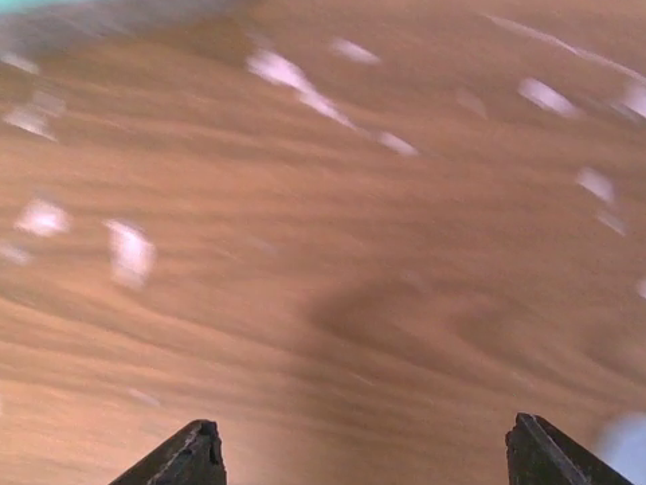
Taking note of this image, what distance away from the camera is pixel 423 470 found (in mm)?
116

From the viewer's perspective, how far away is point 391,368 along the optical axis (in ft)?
0.392

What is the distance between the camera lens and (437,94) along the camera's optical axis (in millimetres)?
126

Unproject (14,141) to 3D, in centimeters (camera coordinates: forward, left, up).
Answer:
(13.4, 7.5, 2.4)

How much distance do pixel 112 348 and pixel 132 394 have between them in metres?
0.012

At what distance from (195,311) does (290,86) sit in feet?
0.191

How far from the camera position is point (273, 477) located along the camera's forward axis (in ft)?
0.390

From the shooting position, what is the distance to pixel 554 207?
0.120m

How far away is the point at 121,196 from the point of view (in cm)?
13.0

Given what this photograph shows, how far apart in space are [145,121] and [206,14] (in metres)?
0.030

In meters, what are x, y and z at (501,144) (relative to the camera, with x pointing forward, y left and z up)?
(0.123, -0.043, 0.023)

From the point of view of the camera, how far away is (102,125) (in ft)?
0.436

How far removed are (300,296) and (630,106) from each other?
0.091 metres

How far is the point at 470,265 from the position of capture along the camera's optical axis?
0.120m

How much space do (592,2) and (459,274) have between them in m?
0.075

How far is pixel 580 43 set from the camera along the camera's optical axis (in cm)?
12.4

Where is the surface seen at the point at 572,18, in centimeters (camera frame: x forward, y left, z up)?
(12.5, -6.1, 5.5)

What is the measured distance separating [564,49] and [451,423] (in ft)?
0.306
